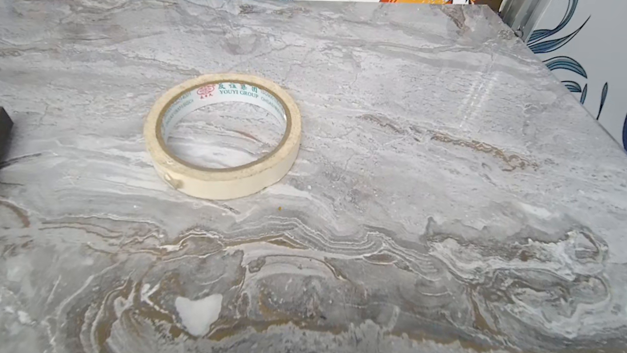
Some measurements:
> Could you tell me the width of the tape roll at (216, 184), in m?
approximately 0.09 m
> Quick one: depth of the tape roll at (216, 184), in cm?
approximately 19 cm
